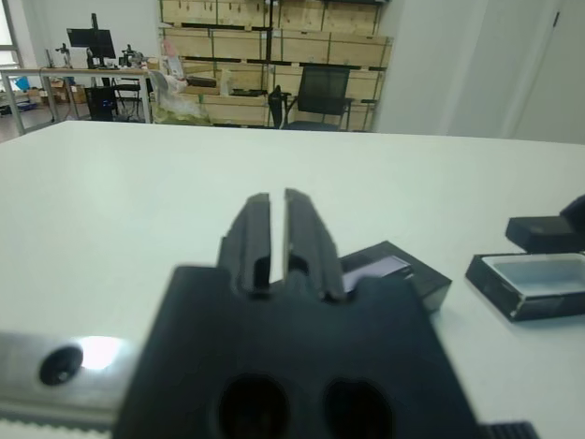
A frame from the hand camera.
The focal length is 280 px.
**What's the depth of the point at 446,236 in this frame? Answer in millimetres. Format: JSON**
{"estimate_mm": 291}

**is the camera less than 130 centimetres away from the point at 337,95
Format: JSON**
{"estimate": false}

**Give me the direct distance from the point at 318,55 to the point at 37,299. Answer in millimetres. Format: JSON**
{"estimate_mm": 2703}

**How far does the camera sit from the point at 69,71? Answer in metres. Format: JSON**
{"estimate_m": 2.290}

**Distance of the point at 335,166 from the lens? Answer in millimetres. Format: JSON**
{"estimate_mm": 478}

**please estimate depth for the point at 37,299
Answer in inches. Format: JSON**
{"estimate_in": 6.7}

